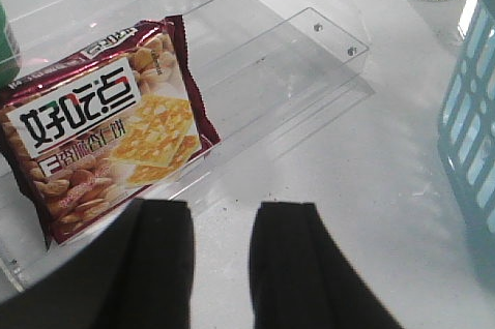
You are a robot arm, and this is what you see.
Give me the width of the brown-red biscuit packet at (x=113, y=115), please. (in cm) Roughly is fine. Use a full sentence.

Edge to edge, the brown-red biscuit packet at (x=113, y=115) spans 13 cm.

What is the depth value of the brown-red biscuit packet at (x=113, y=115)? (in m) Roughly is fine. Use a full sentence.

Along the camera's viewing axis, the brown-red biscuit packet at (x=113, y=115) is 0.33 m out.

